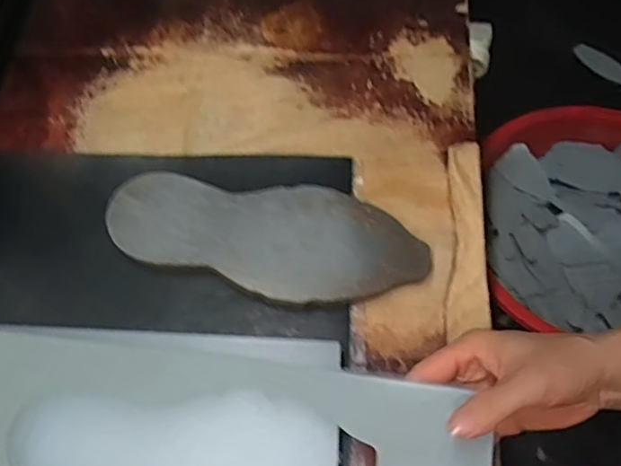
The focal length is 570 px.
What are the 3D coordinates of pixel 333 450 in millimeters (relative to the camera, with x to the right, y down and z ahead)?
(17, 157, 405)

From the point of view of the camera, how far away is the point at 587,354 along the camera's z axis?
34.4cm

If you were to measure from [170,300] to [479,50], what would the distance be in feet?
1.367

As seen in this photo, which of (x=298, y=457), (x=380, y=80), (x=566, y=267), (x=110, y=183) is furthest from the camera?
(x=566, y=267)

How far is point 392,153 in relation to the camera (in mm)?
560

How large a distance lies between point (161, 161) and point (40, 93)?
170 millimetres

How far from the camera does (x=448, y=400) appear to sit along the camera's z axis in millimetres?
364

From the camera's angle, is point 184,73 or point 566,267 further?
point 566,267

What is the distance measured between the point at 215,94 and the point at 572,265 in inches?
21.61

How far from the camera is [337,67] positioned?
1.967 feet

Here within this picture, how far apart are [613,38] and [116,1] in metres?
1.125

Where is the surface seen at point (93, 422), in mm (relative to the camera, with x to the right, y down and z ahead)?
(-165, 144, 415)

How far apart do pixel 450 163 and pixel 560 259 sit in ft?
1.246

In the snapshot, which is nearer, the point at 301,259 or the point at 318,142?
the point at 301,259

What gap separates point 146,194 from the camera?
50.2 cm

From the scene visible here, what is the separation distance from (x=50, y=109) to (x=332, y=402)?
0.423 m

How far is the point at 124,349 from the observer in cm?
43.7

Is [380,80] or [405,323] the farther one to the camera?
[380,80]

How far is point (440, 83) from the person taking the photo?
592 millimetres

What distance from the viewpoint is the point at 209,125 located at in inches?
22.60

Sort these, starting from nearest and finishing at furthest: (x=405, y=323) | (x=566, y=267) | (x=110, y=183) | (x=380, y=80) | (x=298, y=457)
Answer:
(x=298, y=457), (x=405, y=323), (x=110, y=183), (x=380, y=80), (x=566, y=267)

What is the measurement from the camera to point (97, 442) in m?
0.408

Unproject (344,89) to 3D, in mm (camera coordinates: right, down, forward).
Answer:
(33, -142, 589)
